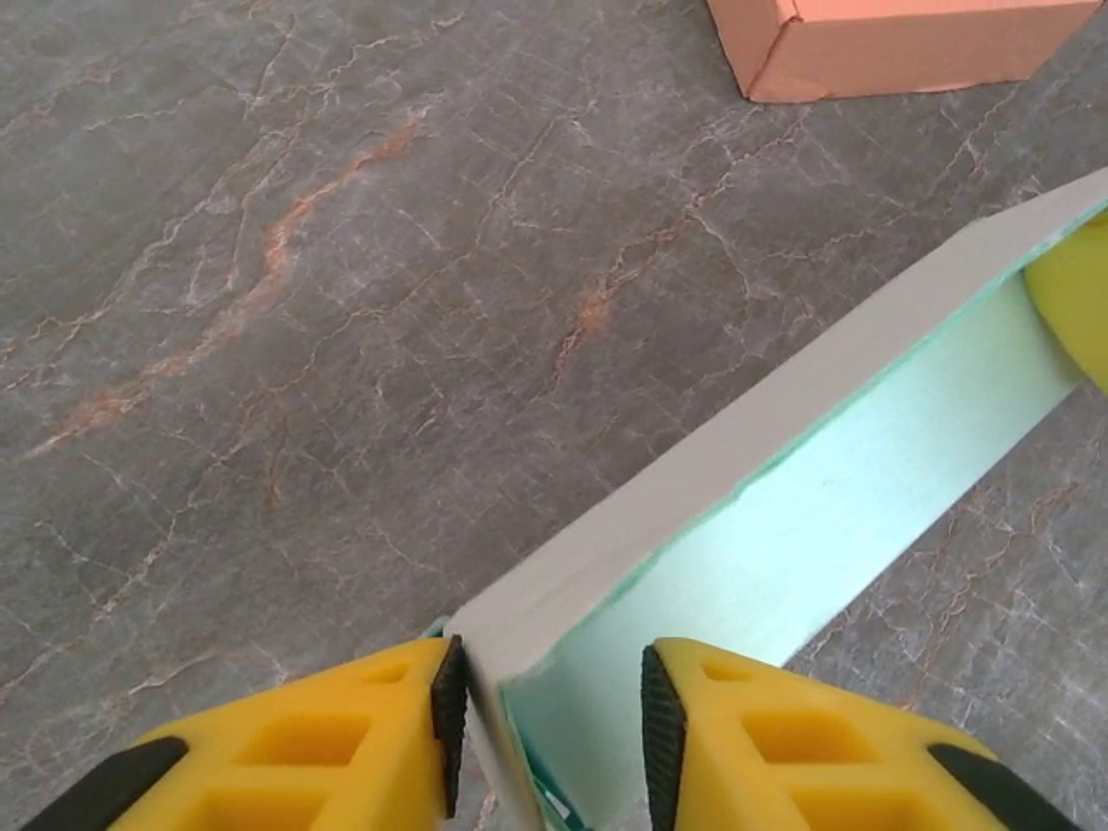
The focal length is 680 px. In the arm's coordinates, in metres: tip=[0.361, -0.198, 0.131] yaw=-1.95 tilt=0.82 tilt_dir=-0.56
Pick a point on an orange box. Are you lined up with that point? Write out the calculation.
Orange box: pixel (901, 44)
Going straight down, the gripper lands at: (485, 667)
Error right in the image: about 0.161 m
Error up in the image: about 0.237 m
Image right, in the arm's axes = (cos(yaw), sin(yaw)) = (cos(-1.95), sin(-1.95)) = (-0.370, -0.929)
Image up, in the arm's axes = (-sin(yaw), cos(yaw)) = (0.929, -0.370)
Move = error right * image right + error up * image up = 0.161 * (-0.370, -0.929) + 0.237 * (0.929, -0.370) = (0.161, -0.237) m
Target = tip + move = (0.361, -0.198) + (0.161, -0.237) = (0.522, -0.435) m
Length of the move = sqrt(0.161^2 + (-0.237)^2) = 0.287 m
Lined up (within 0.02 m)? 0.287 >= 0.02, so no
